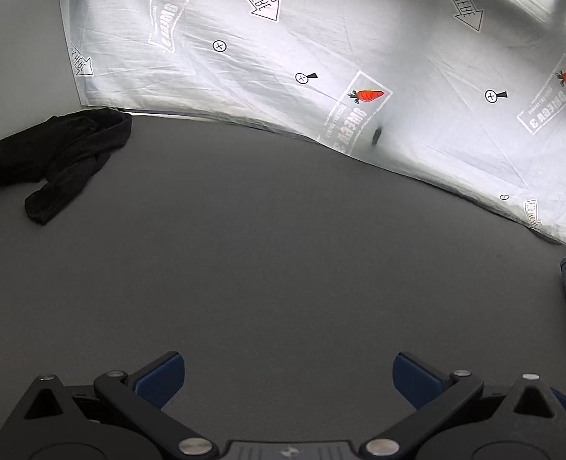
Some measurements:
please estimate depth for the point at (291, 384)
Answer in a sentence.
The range from the camera to the point at (291, 384) is 32cm.
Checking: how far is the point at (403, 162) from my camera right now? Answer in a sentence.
The depth of the point at (403, 162) is 70cm.
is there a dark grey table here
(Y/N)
Y.
